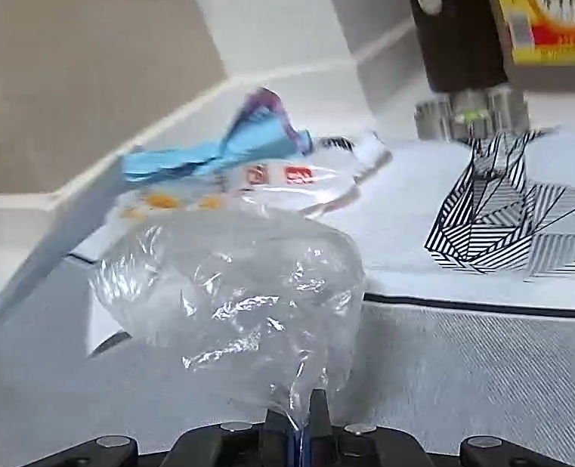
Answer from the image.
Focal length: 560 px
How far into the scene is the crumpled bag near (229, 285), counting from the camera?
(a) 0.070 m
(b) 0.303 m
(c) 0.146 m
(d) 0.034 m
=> (c) 0.146 m
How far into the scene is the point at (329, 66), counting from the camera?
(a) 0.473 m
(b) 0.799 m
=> (a) 0.473 m
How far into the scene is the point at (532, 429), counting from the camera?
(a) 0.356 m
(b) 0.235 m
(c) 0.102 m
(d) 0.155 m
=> (d) 0.155 m
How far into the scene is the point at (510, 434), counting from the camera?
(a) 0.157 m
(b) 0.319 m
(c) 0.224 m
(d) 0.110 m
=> (a) 0.157 m
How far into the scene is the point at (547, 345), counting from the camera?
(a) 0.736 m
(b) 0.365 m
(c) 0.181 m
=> (c) 0.181 m
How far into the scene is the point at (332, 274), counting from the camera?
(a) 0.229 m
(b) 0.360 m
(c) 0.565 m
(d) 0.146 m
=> (d) 0.146 m
